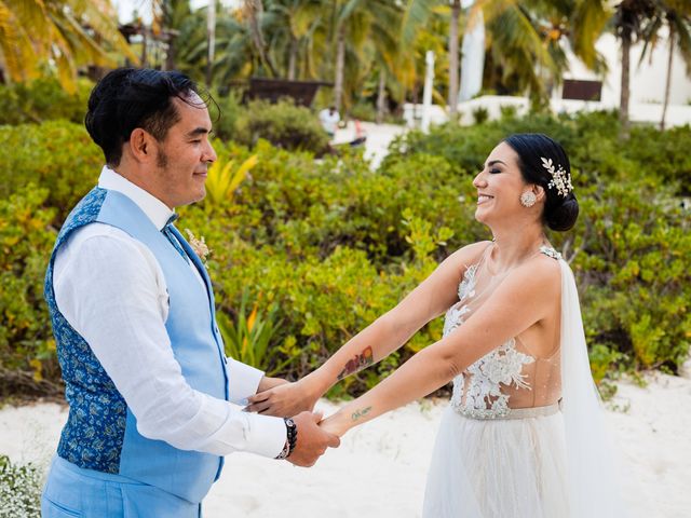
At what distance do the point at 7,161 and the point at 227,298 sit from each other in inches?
139

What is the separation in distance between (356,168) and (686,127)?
10.4 meters

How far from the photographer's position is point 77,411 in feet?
6.63

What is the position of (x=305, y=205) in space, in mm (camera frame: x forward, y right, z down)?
(9578, -472, -623)

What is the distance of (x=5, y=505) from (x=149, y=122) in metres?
2.06

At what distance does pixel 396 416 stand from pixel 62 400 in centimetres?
227

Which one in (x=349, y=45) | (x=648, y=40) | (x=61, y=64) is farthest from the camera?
(x=349, y=45)

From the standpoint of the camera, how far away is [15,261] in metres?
6.55

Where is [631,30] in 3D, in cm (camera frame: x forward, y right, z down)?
(1909, 664, -531)

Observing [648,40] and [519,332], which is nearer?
[519,332]

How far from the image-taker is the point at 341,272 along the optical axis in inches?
250

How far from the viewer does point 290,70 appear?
1558 inches

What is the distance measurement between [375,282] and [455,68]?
1911 cm

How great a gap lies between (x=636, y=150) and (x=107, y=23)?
10506 millimetres

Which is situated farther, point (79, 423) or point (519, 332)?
point (519, 332)

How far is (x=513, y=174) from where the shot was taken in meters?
2.67

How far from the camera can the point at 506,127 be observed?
17.3 meters

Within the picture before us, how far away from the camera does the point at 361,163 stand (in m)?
10.6

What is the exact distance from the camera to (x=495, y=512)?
8.80 feet

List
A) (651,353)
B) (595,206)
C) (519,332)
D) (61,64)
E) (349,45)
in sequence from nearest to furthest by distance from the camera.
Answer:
(519,332), (651,353), (595,206), (61,64), (349,45)

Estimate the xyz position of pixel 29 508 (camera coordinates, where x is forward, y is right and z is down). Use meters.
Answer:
(3.39, -1.30, 1.03)

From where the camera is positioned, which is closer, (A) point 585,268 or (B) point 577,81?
(A) point 585,268

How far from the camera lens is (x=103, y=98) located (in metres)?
2.02
